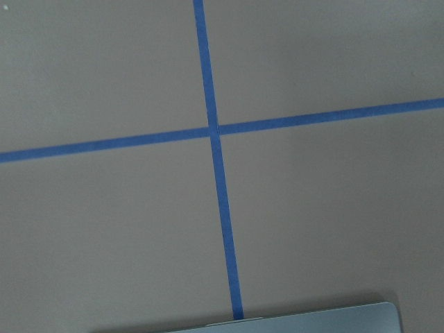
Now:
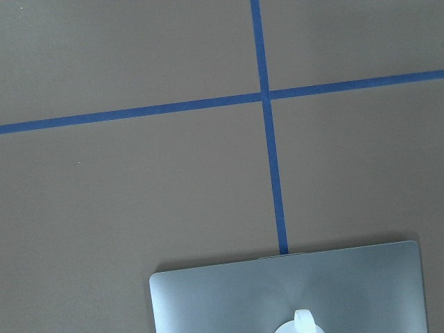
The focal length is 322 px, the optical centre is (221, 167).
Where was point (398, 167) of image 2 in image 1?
[369, 213]
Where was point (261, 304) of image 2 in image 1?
out of view
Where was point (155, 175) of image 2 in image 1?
[84, 223]
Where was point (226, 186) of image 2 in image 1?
[168, 236]
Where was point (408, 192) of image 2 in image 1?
[382, 242]
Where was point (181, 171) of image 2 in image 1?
[115, 218]
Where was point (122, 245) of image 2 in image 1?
[43, 308]
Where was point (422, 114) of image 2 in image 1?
[394, 152]
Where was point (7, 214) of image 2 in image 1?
out of view
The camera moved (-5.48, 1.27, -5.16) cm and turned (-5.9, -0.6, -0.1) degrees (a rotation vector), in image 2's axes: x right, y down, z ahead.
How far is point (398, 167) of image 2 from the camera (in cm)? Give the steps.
Match in image 1: (369, 213)
Lens distortion: small
Corrected for the turn = (369, 213) rotated by (5.9, 0.6, 0.1) degrees = (372, 180)
Parallax in x = 372 − 398 = -26 px
Pixels from centre = 372 − 221 = 151 px
Depth = (focal length × move right − pixels from centre × move ahead) ÷ parallax = (322 × (-5.48) − 151 × (-5.16)) ÷ (-26) = (-1764.56 − (-779.16)) ÷ (-26) = -985.4 ÷ (-26) = 37.9 cm
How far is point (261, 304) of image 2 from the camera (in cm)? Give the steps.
Match in image 1: out of view, so can't triangulate
Depth ≈ 36.9 cm
